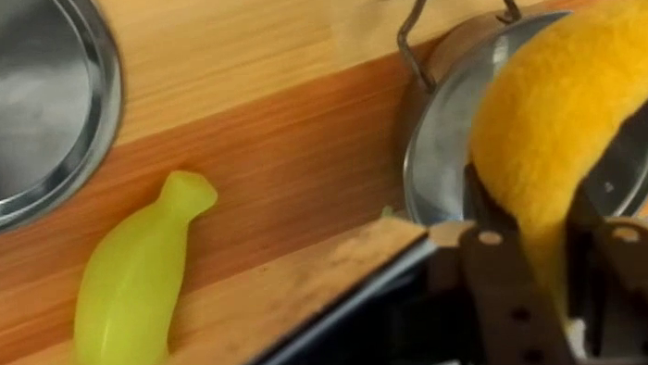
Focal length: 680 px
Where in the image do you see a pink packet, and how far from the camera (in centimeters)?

There isn't a pink packet in this view.

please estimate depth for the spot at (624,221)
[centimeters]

About 13.2 centimetres from the camera.

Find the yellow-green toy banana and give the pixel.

(130,291)

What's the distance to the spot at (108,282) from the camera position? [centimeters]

21.8 centimetres.

